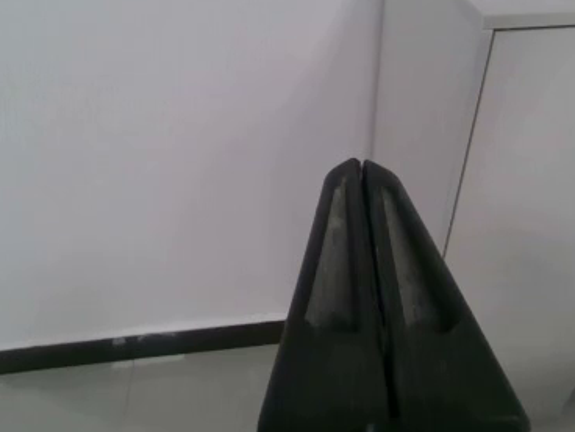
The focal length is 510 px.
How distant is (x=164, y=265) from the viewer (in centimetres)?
72.5

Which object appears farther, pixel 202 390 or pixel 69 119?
pixel 202 390

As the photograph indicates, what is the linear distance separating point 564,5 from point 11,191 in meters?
0.597

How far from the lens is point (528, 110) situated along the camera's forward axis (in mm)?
322

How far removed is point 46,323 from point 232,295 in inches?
11.15

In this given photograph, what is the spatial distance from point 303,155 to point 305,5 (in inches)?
7.02

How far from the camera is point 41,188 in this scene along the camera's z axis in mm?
615

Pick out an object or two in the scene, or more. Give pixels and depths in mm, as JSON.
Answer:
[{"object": "cabinet", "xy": [572, 193], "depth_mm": 365}]

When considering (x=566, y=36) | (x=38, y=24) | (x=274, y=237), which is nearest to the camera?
(x=566, y=36)

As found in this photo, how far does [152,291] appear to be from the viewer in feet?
2.510

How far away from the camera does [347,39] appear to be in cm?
50.3

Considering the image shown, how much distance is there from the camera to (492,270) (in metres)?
0.424

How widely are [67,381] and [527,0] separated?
82.9cm

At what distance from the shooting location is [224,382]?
2.701ft

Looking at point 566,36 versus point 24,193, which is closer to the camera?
point 566,36

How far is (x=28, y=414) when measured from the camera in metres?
0.805

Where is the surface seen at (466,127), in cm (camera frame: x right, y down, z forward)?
(12.3, -6.1, 34.0)

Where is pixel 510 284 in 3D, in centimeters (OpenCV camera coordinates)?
(19.5, 6.0, 43.6)
